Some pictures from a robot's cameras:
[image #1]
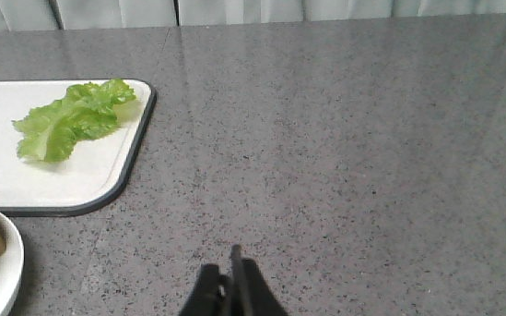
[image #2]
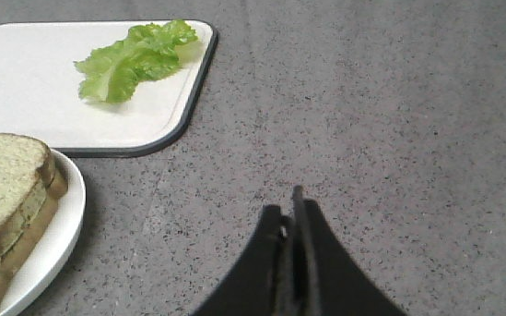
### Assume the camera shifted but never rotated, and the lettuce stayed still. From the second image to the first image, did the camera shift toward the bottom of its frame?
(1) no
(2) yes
(1)

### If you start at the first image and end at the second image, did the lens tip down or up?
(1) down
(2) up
(1)

